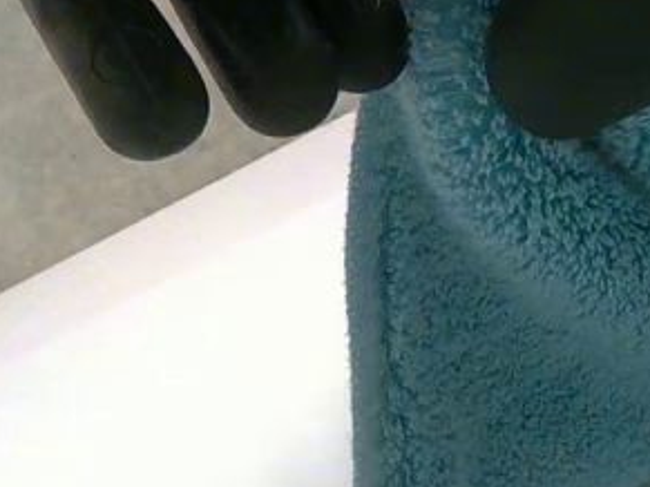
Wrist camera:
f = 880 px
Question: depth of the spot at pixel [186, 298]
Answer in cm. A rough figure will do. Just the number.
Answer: 53

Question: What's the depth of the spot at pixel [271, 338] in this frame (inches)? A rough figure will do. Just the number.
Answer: 17

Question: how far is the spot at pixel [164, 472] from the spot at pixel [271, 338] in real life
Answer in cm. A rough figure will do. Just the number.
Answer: 9

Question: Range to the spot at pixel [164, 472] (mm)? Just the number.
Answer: 379

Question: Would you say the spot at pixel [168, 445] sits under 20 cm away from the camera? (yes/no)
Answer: No

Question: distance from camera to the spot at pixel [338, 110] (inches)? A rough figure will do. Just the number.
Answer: 27

